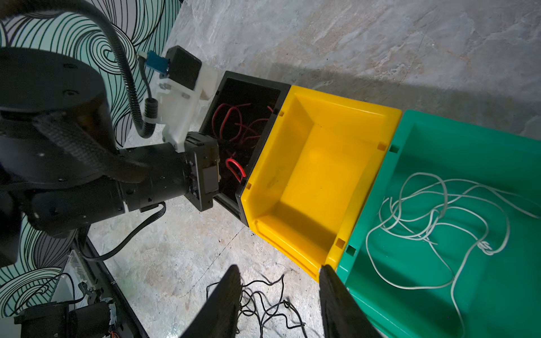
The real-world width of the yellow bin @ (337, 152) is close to 11.8 cm.
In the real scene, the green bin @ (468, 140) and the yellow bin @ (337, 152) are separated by 13.3 cm, point to point.
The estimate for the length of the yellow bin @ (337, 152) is 17.9 cm.
